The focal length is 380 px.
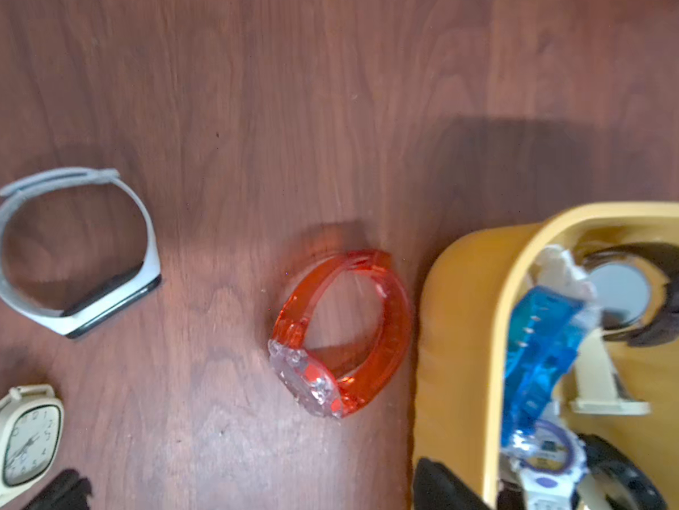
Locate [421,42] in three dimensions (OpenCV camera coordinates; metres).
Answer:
(0.040, -0.105, 0.215)

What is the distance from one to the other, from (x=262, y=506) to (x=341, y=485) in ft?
0.15

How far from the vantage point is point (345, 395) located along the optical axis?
7.55 inches

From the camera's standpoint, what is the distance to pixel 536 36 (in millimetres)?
247

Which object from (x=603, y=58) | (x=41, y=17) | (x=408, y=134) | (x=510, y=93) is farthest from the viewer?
(x=603, y=58)

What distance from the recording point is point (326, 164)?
0.647 feet

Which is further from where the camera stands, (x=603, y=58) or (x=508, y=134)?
(x=603, y=58)

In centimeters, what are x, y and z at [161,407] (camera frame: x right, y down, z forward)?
(-8.6, 6.9, 17.0)

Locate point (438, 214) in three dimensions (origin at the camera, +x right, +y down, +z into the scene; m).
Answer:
(0.052, -0.021, 0.227)

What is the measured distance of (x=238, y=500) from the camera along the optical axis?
0.19 metres

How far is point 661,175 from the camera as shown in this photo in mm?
299

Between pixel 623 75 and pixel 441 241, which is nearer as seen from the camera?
pixel 441 241

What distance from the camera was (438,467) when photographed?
0.307 feet

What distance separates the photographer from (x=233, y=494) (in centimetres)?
19.0

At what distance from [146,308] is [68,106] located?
9.0 cm

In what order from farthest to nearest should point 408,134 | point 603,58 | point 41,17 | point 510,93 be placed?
point 603,58 > point 510,93 > point 408,134 > point 41,17

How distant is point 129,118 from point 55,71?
3.4 centimetres

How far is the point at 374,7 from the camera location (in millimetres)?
202

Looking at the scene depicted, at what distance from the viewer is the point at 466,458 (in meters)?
0.18

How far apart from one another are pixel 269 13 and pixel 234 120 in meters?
0.05

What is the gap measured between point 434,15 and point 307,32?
0.07m

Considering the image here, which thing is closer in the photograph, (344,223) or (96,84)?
(96,84)

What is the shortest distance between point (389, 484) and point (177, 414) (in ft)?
0.42
